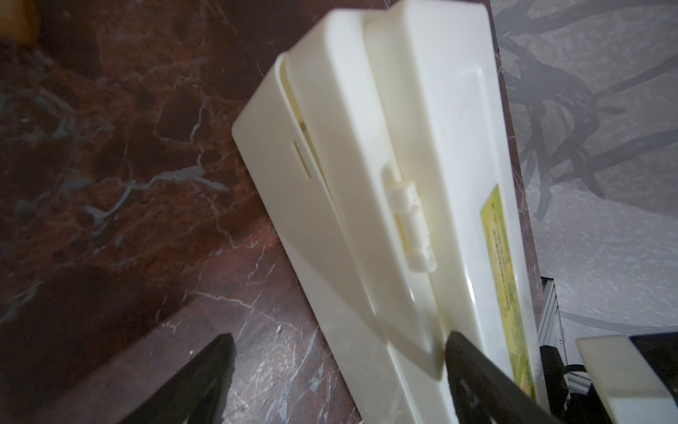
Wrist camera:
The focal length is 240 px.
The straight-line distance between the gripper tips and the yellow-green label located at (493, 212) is 8.2 cm.
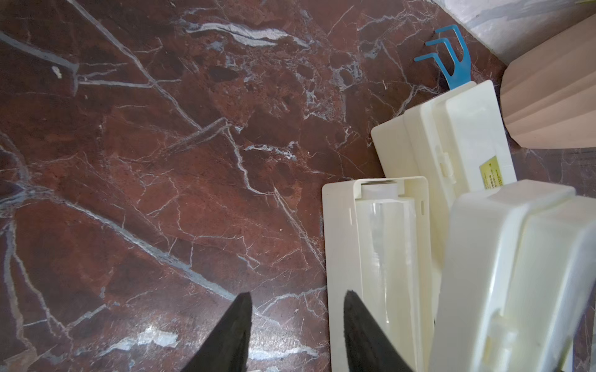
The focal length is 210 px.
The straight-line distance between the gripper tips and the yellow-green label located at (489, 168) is 22.7 cm.
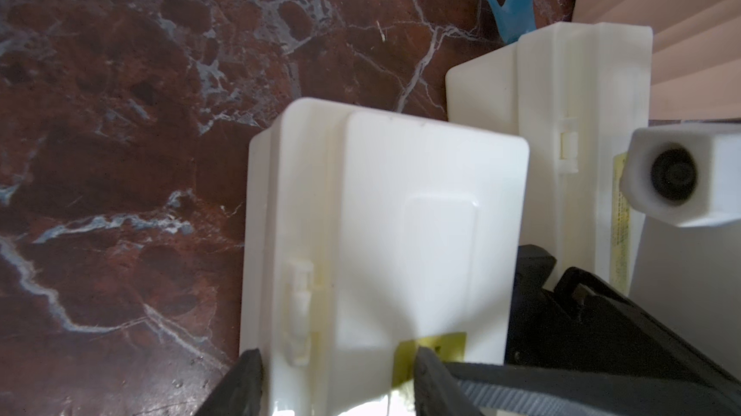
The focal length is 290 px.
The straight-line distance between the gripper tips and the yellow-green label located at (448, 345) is 4.0 cm.
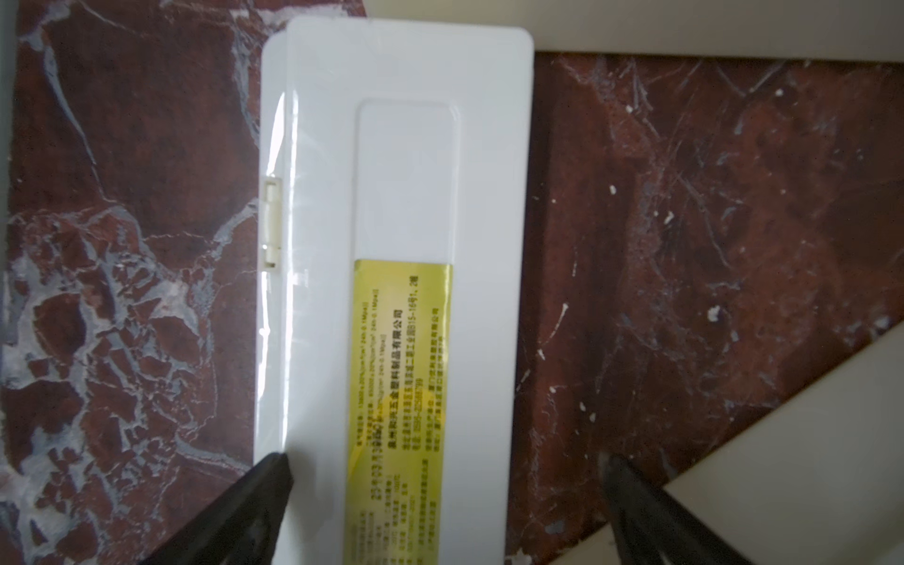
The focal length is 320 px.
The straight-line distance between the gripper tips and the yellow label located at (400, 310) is 4.5 cm.
